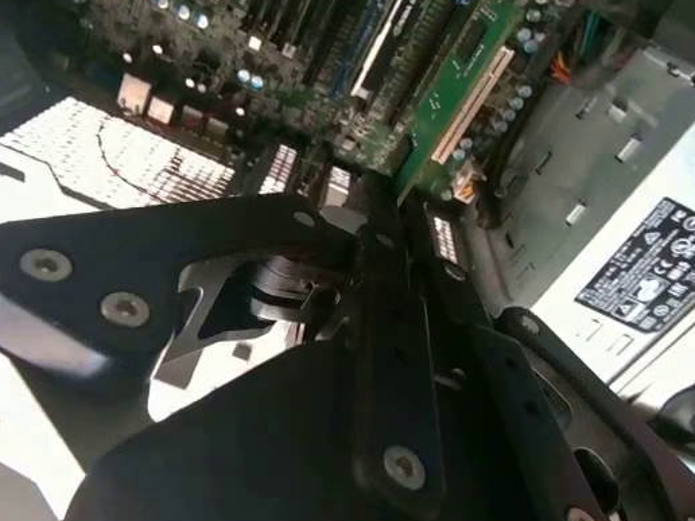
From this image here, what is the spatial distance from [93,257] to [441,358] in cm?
6.7

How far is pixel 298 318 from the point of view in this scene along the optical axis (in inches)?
4.53

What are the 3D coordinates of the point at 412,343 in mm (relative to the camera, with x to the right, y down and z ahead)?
(11, 14, 89)

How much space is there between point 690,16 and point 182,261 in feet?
0.730

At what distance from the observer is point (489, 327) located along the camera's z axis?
0.378ft

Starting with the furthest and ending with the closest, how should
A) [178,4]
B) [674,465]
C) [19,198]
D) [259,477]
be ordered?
[178,4] > [19,198] > [674,465] > [259,477]

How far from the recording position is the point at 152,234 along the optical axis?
0.090 meters

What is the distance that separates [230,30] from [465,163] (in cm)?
18.1

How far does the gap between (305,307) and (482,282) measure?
0.227m

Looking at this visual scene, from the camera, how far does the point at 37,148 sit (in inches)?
10.92

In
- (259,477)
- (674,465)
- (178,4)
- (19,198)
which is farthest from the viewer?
(178,4)

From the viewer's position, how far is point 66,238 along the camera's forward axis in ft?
0.263

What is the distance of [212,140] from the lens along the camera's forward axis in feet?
1.191

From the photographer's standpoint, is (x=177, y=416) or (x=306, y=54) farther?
(x=306, y=54)

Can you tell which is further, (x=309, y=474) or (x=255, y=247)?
(x=255, y=247)

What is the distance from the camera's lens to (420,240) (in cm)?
14.0

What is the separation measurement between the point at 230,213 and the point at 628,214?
195 mm

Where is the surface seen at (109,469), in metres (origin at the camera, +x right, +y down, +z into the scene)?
(-0.026, 0.023, 0.059)

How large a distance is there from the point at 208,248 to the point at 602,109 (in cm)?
25.1

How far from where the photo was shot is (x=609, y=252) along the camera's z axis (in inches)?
9.57

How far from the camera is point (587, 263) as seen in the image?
9.74 inches

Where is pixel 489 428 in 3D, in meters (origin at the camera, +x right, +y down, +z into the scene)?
(0.023, 0.027, 0.085)

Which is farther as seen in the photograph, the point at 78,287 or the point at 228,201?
the point at 228,201
